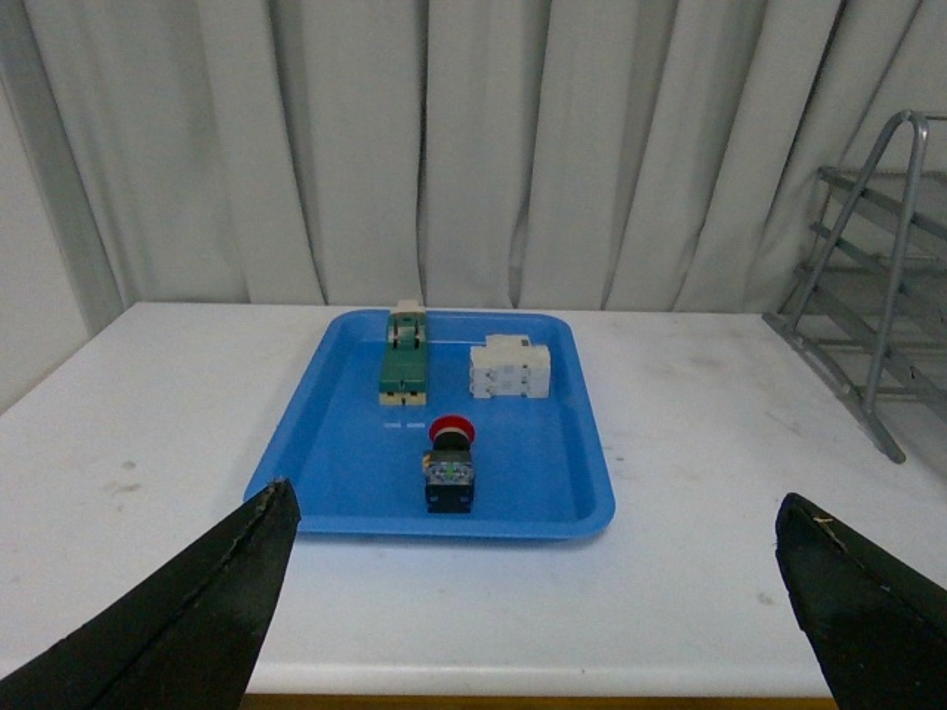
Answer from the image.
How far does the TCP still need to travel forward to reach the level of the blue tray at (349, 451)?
33.0 cm from the fingertips.
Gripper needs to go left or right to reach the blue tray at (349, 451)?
Pretty sure it's left.
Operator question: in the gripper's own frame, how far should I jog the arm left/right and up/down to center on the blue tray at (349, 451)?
The gripper should go 11.6 cm left and 25.5 cm down.
